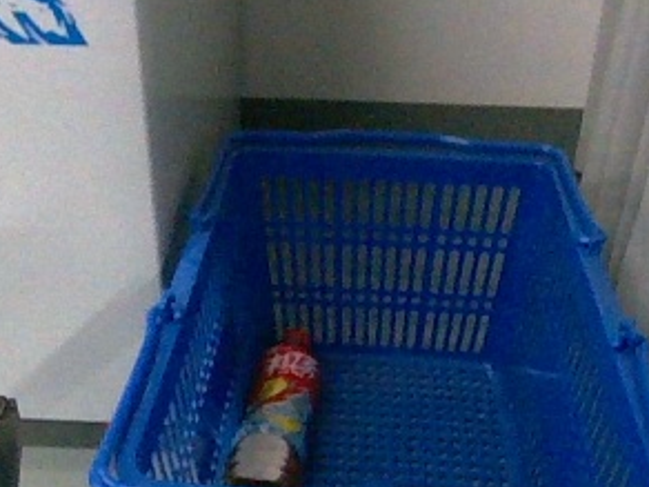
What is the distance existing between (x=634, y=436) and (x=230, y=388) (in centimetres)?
35.0

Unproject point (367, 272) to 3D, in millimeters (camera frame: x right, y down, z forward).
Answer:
(44, 29, 913)

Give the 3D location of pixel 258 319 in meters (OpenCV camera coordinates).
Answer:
(-0.065, 0.074, 0.871)

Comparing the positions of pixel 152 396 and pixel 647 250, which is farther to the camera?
pixel 647 250

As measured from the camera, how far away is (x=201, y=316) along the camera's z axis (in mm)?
685

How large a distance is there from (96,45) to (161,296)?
0.202 meters

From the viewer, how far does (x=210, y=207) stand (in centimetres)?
73.6

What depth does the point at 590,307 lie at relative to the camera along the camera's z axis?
650 millimetres

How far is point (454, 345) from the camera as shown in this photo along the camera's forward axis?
948mm

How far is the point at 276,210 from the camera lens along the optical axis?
0.878 metres

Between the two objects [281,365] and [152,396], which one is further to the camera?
[281,365]

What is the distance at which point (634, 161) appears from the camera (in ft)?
3.038

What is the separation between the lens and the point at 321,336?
944 mm

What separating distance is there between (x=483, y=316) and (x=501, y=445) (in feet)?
0.479

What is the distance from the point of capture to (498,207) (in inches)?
34.56

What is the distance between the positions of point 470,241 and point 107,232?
388 millimetres

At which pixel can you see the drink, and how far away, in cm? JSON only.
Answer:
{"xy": [278, 410], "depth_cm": 80.7}
